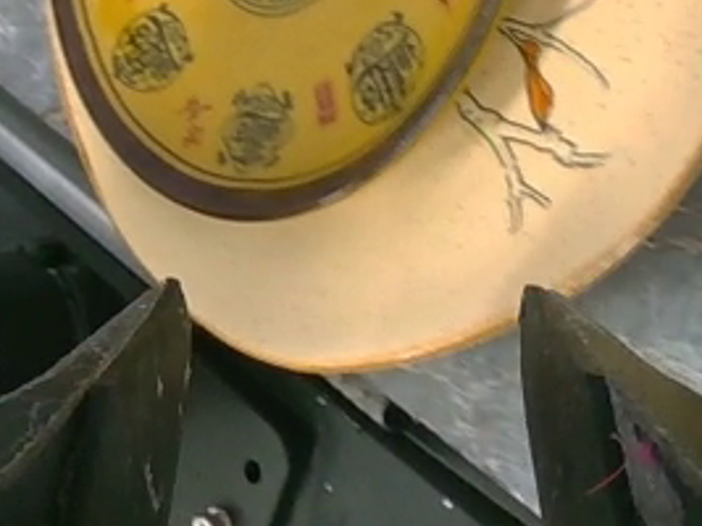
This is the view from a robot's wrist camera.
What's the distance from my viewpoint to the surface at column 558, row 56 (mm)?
about 193 mm

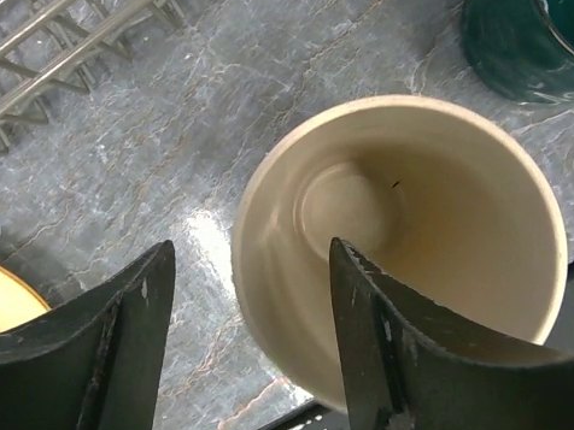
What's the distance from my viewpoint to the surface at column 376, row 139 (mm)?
about 181 mm

